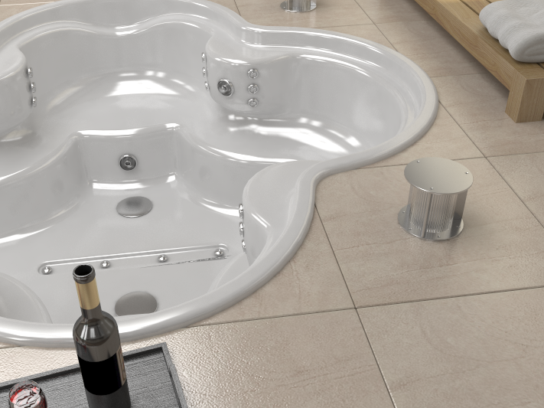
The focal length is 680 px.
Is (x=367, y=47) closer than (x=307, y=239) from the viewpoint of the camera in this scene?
No

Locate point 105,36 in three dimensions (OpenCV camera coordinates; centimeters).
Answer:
(-72, -73, 290)

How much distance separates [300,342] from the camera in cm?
129

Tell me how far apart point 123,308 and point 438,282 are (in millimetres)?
1187

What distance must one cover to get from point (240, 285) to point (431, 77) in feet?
3.92

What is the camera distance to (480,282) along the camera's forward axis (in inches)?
56.6

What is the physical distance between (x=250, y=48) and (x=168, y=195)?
2.28ft

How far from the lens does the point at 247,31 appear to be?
2.58 metres

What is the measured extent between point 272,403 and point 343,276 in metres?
0.36

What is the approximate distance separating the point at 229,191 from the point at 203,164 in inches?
5.8

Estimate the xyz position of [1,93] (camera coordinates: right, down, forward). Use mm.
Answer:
(-973, -400, 2399)

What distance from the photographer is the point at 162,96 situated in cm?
298

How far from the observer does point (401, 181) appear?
1.75 meters

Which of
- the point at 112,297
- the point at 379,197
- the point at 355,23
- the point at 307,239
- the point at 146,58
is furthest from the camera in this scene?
the point at 146,58

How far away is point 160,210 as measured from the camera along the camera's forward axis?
2723mm

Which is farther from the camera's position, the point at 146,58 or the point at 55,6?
the point at 146,58

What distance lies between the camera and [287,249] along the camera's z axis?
149 cm

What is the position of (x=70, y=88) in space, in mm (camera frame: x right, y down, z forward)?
(-878, -504, 2917)

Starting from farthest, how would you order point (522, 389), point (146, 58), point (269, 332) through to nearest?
point (146, 58) > point (269, 332) > point (522, 389)

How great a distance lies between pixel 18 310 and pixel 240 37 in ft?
4.35

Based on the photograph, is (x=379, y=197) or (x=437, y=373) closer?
(x=437, y=373)

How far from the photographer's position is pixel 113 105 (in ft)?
9.63

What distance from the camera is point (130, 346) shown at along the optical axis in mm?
1280
